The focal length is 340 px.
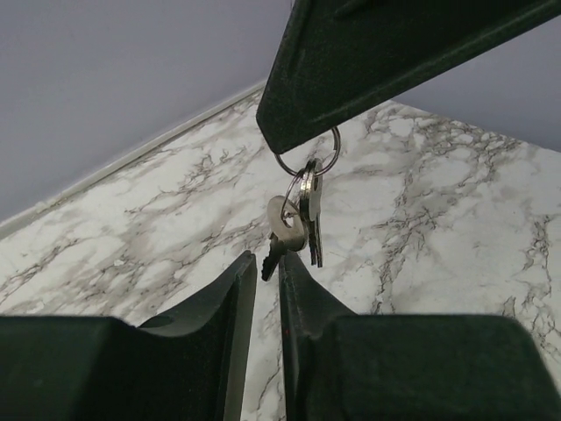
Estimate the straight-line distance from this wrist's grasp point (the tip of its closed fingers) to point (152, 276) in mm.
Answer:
258

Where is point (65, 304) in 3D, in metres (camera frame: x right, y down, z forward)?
(-0.221, 0.090, 0.344)

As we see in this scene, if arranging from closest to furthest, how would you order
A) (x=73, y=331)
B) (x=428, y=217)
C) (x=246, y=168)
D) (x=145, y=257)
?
1. (x=73, y=331)
2. (x=145, y=257)
3. (x=428, y=217)
4. (x=246, y=168)

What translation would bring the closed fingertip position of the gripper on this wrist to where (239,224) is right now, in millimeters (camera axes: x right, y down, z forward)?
(-46, -8, 266)

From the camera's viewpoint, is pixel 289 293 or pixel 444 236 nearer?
pixel 289 293

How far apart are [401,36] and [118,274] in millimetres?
370

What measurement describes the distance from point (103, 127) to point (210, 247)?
0.27 meters

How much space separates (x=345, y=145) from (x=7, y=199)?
469 mm

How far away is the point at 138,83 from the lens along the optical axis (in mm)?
511

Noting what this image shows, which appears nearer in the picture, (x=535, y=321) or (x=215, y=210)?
(x=535, y=321)

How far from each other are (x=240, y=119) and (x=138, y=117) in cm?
16.4

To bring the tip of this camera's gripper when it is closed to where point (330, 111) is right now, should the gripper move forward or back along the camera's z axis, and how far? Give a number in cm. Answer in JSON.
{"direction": "back", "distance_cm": 6.1}

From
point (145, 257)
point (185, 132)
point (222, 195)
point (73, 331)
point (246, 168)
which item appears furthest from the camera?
point (185, 132)

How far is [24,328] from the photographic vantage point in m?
0.03

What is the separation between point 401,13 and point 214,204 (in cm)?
38.1

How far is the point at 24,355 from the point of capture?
0.103 ft

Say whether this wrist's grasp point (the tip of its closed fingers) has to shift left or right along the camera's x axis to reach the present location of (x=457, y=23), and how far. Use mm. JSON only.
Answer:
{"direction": "right", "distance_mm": 47}

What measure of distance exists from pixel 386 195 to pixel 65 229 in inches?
15.91

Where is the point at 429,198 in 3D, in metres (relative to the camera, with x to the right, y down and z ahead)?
(0.187, -0.021, 0.437)

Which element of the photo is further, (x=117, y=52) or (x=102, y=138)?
(x=102, y=138)

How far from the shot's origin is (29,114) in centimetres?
41.8

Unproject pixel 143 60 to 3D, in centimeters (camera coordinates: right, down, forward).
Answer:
(-20.6, -22.8, 50.1)

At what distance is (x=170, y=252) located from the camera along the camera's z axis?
388 millimetres

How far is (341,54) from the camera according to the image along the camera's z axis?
0.274 feet

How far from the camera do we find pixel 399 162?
491 millimetres

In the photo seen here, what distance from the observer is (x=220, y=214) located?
0.43m

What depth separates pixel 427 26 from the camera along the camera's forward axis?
0.08 m
